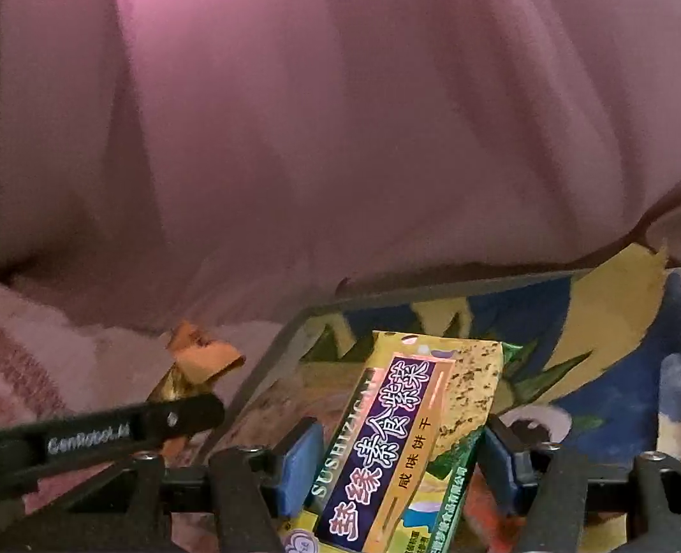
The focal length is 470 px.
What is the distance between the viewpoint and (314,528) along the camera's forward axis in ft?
0.354

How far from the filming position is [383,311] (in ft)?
1.528

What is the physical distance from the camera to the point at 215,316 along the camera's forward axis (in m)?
0.615

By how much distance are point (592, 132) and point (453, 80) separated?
166mm

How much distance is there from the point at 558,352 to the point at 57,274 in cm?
96.8

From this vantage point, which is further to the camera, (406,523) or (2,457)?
(2,457)

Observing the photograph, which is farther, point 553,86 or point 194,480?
point 553,86

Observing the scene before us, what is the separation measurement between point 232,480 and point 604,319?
33.7 cm

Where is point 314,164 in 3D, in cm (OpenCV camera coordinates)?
(-3.6, -15.1, 62.8)

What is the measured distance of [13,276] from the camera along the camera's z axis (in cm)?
87.8

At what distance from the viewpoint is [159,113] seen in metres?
0.636

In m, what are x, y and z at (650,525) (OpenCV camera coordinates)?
(0.046, 0.037, 0.053)

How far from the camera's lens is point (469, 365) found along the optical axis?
0.141 meters

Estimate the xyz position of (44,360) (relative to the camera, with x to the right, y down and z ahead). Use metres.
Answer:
(-0.394, 0.100, 0.535)

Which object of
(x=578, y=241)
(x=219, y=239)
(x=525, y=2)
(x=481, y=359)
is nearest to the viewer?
(x=481, y=359)

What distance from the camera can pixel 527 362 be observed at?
1.132 feet

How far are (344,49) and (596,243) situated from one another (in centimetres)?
38.3

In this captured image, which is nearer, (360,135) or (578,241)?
(578,241)

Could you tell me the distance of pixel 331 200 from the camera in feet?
2.090

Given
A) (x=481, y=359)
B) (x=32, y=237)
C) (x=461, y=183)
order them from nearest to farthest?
(x=481, y=359) → (x=461, y=183) → (x=32, y=237)

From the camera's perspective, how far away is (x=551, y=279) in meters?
0.377

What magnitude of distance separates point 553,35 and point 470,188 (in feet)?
0.657

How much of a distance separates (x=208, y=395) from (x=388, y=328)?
0.253 metres
